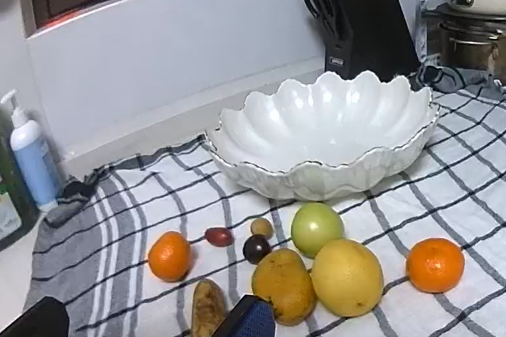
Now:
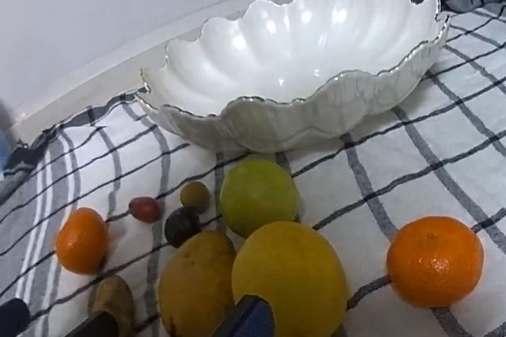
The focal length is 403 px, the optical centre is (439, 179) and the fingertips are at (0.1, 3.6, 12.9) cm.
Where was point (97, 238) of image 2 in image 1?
[184, 254]
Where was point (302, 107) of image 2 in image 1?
[346, 170]
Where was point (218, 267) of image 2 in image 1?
[298, 269]
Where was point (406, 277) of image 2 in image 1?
[418, 272]
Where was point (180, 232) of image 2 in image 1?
[255, 251]
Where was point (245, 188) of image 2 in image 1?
[308, 221]
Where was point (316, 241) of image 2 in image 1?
[367, 251]
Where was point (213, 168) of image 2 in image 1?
[268, 210]
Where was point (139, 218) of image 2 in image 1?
[213, 243]
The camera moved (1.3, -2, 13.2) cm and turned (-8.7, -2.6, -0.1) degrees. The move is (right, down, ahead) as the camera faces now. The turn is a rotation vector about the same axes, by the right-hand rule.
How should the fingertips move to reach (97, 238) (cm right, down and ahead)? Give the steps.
Same point in image 1: (184, 254)
Lens distortion: too large to triangulate
Depth ~ 19.6 cm
Right of the camera ~ -23.0 cm
Down from the camera ~ 4.0 cm
From the fingertips = (right, down, depth) - fingertips = (-23.0, 4.0, 19.6) - (0.1, 3.6, 12.9) = (-23.1, 0.4, 6.7) cm
Between the fingers? no
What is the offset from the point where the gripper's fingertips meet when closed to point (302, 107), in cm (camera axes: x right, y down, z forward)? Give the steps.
Same point in image 1: (346, 170)
Lens distortion: small
Corrected for the turn = (346, 170) rotated by (8.7, 2.6, 0.1) degrees = (364, 108)
Disparity in x = 364 - 302 = 62 px
Pixels from centre = 364 - 439 = -75 px
Depth = (focal length * move right - pixels from centre * move ahead) / disparity = (403 * 1.3 - (-75) * 13.2) / 62 = (523.9 - (-990)) / 62 = 1513.9 / 62 = 24.4 cm
Right of the camera ~ -8.7 cm
Down from the camera ~ -4.6 cm
From the fingertips = (right, down, depth) - fingertips = (-8.7, -4.6, 24.4) - (0.1, 3.6, 12.9) = (-8.8, -8.2, 11.5) cm
Between the fingers? no
